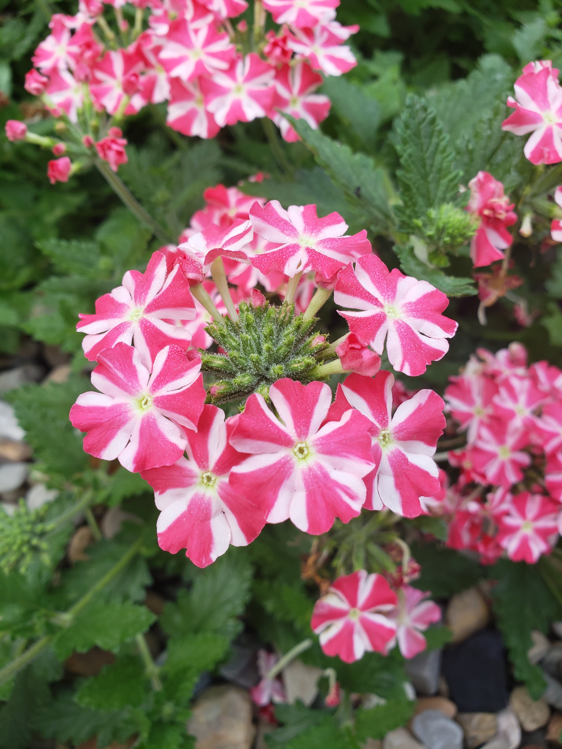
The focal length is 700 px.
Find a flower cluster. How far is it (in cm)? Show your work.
Location: (268, 374)
Opposite edges: (94, 368), (442, 401)
Span in pixels = √((442 − 94)² + (401 − 368)²) = 350 px
True span ≈ 5.7 cm
Distance from the camera = focal length × true span ÷ span in pixels = 700 × 5.7 ÷ 350 = 11.4 cm
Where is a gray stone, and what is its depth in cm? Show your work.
Location: (425, 671)
Opposite edges: (422, 693), (429, 650)
Span in pixels = √((429 − 422)² + (693 − 650)²) = 44 px
True span ≈ 1.2 cm
Distance from the camera = focal length × true span ÷ span in pixels = 700 × 1.2 ÷ 44 = 19.1 cm
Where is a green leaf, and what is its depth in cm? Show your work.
Location: (423, 164)
Opposite edges: (414, 231), (419, 98)
Span in pixels = √((419 − 414)² + (231 − 98)²) = 133 px
True span ≈ 2.7 cm
Distance from the camera = focal length × true span ÷ span in pixels = 700 × 2.7 ÷ 133 = 14.2 cm
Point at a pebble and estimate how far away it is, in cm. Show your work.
Location: (477, 672)
Opposite edges: (476, 632), (479, 711)
Span in pixels = √((479 − 476)² + (711 − 632)²) = 79 px
True span ≈ 2.2 cm
Distance from the camera = focal length × true span ÷ span in pixels = 700 × 2.2 ÷ 79 = 19.5 cm
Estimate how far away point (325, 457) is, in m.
0.107
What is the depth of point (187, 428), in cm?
11.2
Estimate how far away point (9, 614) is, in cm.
16.6
